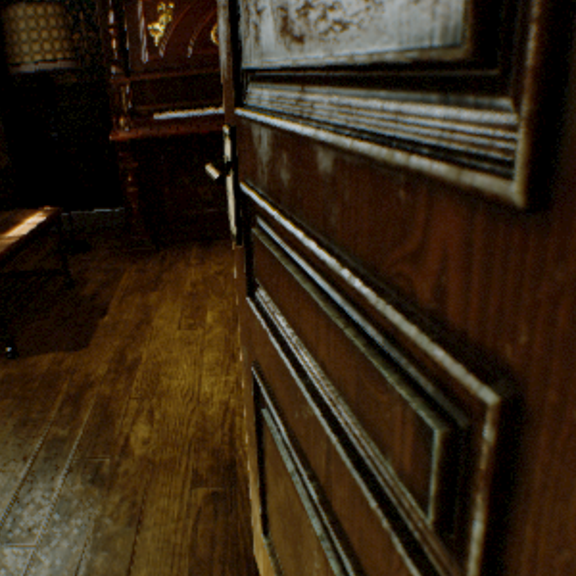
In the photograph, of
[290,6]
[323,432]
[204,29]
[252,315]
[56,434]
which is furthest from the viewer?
[204,29]

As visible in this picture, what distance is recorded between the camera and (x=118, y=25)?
4408 mm

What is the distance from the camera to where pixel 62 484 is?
6.67ft

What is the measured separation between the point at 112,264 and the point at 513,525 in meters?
4.41

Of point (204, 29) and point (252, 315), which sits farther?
point (204, 29)

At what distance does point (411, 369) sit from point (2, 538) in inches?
68.0

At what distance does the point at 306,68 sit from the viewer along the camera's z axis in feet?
2.40

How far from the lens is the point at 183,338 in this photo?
3.20m

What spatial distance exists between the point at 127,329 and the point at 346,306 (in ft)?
9.21

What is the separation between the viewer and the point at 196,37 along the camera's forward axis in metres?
4.53

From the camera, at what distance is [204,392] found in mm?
2649

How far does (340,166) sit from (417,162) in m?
0.20

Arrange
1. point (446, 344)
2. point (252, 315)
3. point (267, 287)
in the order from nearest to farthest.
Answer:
point (446, 344), point (267, 287), point (252, 315)

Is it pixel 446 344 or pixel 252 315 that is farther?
pixel 252 315

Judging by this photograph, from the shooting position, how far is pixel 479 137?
43cm

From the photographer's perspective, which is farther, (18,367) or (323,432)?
(18,367)

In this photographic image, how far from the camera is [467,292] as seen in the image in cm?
45

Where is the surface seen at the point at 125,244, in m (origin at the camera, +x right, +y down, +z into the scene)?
(-1.30, -0.33, 4.76)

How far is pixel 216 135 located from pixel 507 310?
4.62 metres

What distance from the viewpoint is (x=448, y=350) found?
1.56 ft

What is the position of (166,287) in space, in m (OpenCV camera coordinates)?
(-0.83, 0.00, 4.00)

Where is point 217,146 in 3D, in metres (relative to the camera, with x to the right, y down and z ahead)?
(-0.58, -1.08, 4.84)

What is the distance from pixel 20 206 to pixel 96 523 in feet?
13.2
